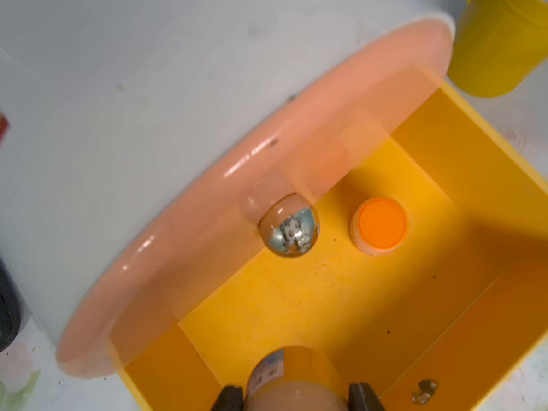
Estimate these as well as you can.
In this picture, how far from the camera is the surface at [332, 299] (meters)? The surface at [332, 299] sits about 0.23 meters away.
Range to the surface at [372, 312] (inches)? Maybe 9 inches.
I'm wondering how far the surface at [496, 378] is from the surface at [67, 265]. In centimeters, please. About 19 centimeters apart.
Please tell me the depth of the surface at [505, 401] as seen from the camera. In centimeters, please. I'd estimate 28 centimeters.
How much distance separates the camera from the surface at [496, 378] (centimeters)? Roughly 14 centimeters.
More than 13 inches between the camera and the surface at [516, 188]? No
